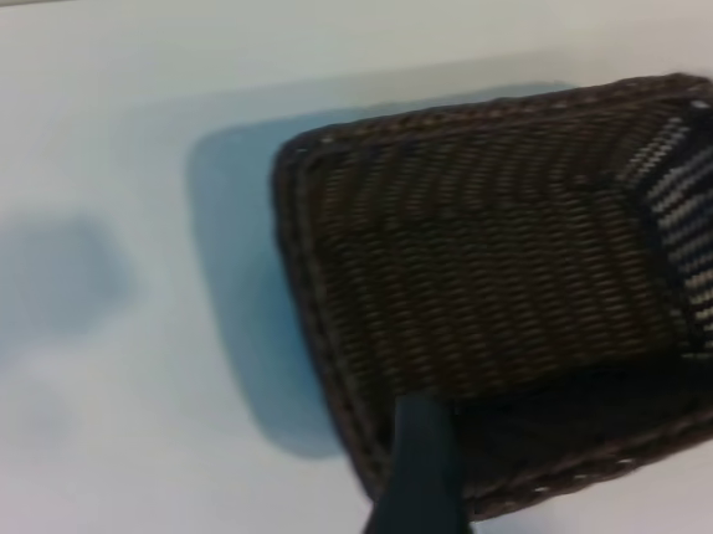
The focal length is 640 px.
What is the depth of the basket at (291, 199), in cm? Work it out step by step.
Real size ≈ 22.3 cm
Opposite edges: (485, 102), (544, 499)
Size in pixels = √((544 - 485)² + (499 - 102)²) = 401 px
Distance from the camera = focal length · real size / size in pixels = 640 · 22.3 / 401 = 35.6 cm
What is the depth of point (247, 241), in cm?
40.5
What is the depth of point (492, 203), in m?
0.461
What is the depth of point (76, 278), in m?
0.367
